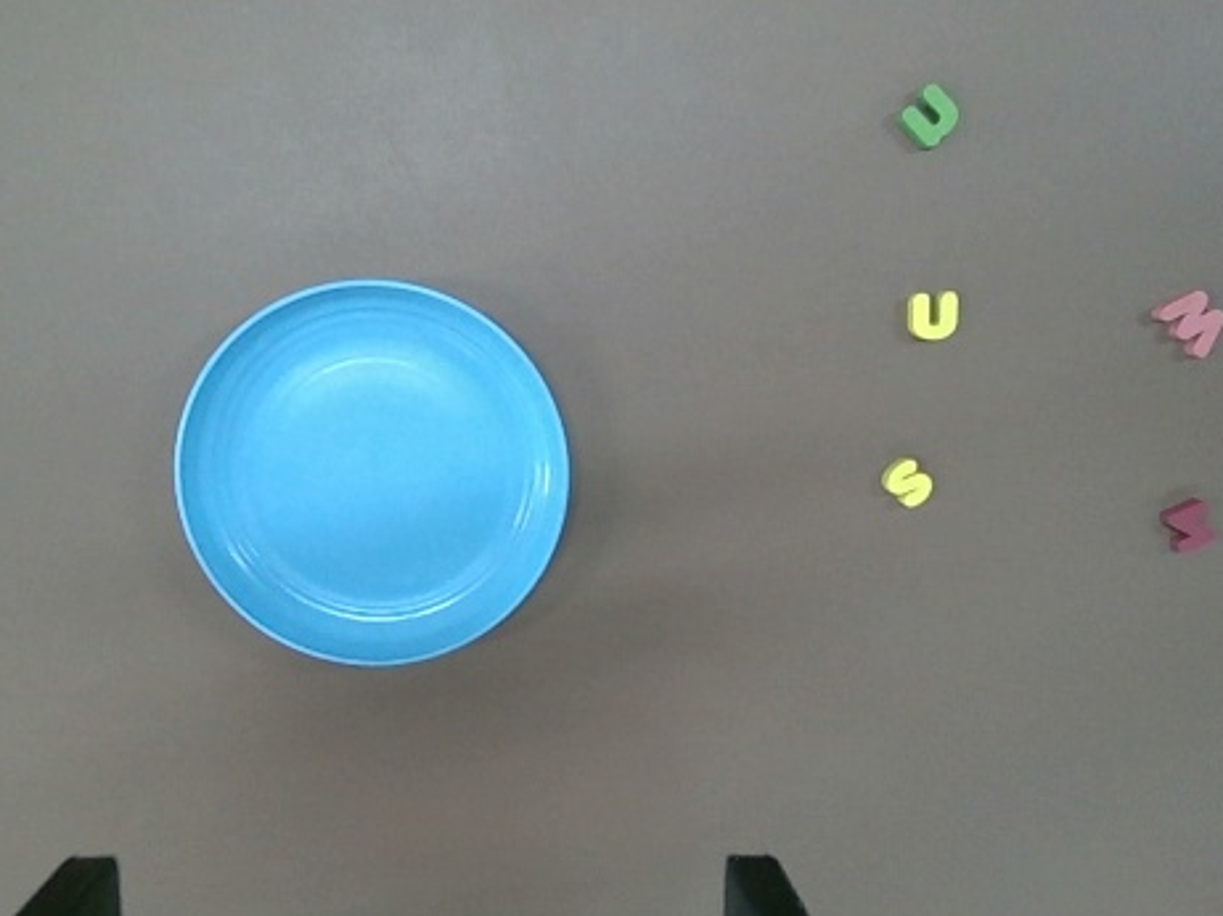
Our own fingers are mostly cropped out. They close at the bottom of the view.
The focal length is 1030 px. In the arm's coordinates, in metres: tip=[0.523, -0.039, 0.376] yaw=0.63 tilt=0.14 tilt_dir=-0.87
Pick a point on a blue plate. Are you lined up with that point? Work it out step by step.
Blue plate: at (371, 459)
Where the gripper would land: (462, 446)
Offset right in the picture ≈ -0.047 m
Offset up in the picture ≈ -0.007 m
Picture right, in the arm's axes = (cos(yaw), sin(yaw)) = (cos(0.63), sin(0.63)) = (0.808, 0.589)
Picture up, in the arm's axes = (-sin(yaw), cos(yaw)) = (-0.589, 0.808)
Move = offset right × picture right + offset up × picture up = -0.047 × (0.808, 0.589) + (-0.007) × (-0.589, 0.808) = (-0.034, -0.033) m
Goal = tip + move = (0.523, -0.039) + (-0.034, -0.033) = (0.489, -0.072) m
Length of the move = √((-0.034)² + (-0.033)²) = 0.047 m
Lined up (within 0.02 m)? 0.047 ≥ 0.02, so no
